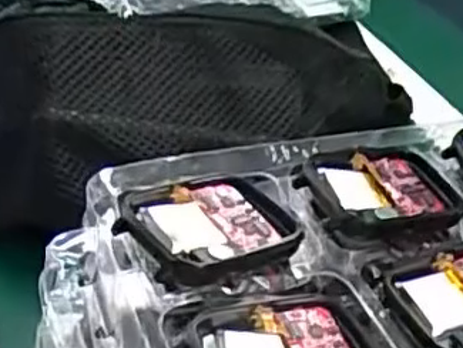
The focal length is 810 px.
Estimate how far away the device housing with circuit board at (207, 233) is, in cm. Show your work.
Edges: (113, 234), (283, 208)
Real size ≈ 4.8 cm
Size in the image = sqrt((283 - 113)^2 + (234 - 208)^2) = 172 px
Distance = focal length * real size / size in the image = 810 * 4.8 / 172 = 22.6 cm
